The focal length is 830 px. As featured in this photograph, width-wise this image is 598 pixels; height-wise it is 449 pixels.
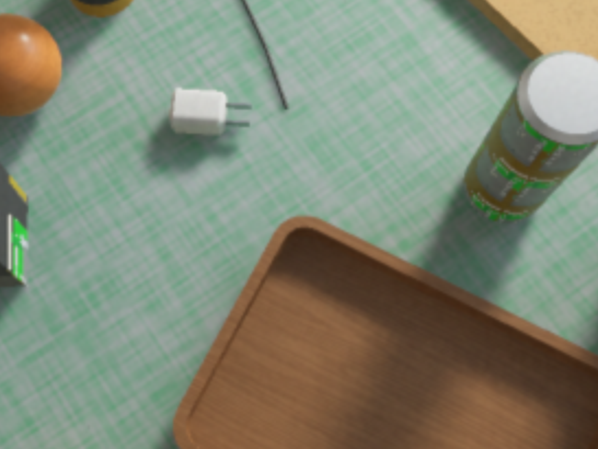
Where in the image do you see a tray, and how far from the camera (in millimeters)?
(408, 421), 507 millimeters

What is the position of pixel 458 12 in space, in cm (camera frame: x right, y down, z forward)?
(11.2, -15.0, 60.0)

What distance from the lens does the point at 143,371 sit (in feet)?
1.683

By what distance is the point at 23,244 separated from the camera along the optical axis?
1.720 ft

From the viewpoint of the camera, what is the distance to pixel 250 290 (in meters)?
0.509

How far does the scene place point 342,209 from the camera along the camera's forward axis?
1.807 feet

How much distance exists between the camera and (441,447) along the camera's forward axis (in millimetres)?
503

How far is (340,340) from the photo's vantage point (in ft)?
1.708

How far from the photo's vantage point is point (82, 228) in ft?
1.773

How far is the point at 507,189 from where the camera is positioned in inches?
19.65

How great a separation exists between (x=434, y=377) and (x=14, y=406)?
26.1cm

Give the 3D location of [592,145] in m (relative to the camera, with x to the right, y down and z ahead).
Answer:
(0.148, -0.040, 0.435)
